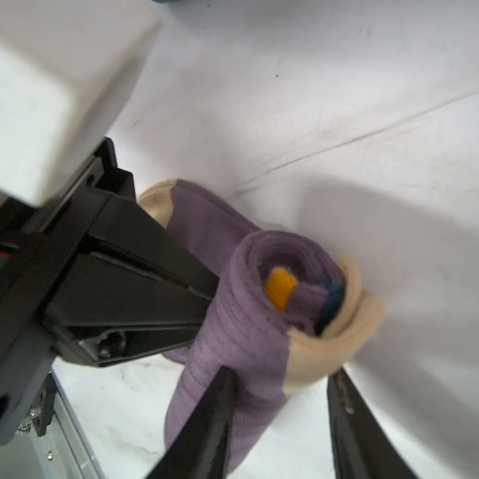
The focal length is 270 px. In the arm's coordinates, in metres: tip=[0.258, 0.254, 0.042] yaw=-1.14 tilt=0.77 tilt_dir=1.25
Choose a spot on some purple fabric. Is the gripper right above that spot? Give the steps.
Purple fabric: at (242, 340)
Where the gripper would land: (275, 379)
Gap right in the image ≈ 0.000 m
Gap up in the image ≈ 0.019 m
Image right, in the arm's axes = (cos(yaw), sin(yaw)) = (cos(-1.14), sin(-1.14)) = (0.418, -0.909)
Image up, in the arm's axes = (-sin(yaw), cos(yaw)) = (0.909, 0.418)
Move = gap right × image right + gap up × image up = 0.000 × (0.418, -0.909) + 0.019 × (0.909, 0.418) = (0.017, 0.008) m
Target = tip + move = (0.258, 0.254) + (0.017, 0.008) = (0.275, 0.262) m
Distance to move = √(0.017² + 0.008²) = 0.019 m
Lined up (within 0.02 m)? 0.019 < 0.02, so yes
